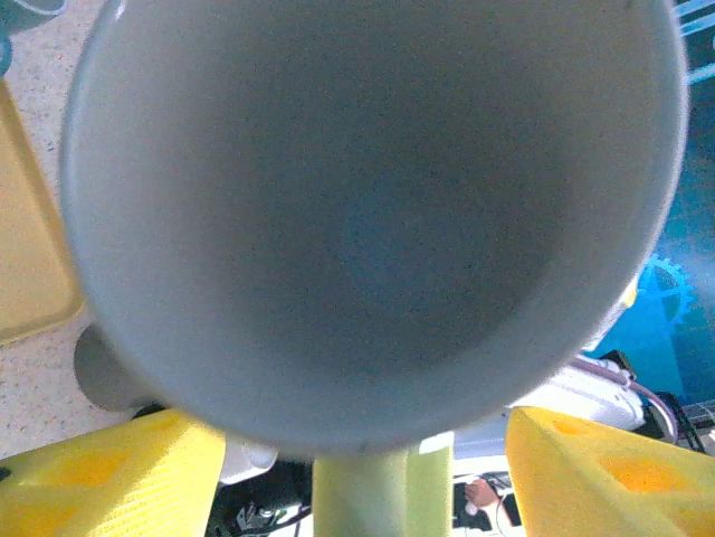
(1) whats the distance gripper tips -> the green handle at (369, 493)
Report lengths in inches. Leave out the unit.
Solution: 1.3
